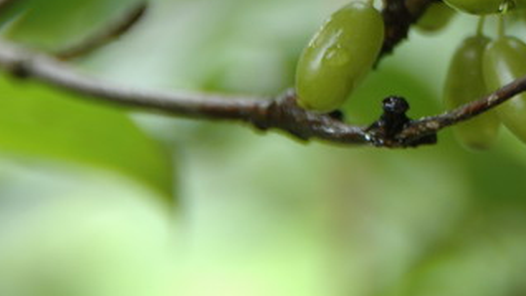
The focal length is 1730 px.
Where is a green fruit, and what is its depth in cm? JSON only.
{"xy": [338, 57], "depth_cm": 19.7}
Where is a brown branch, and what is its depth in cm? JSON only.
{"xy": [286, 106], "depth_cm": 20.7}
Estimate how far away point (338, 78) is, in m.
0.20
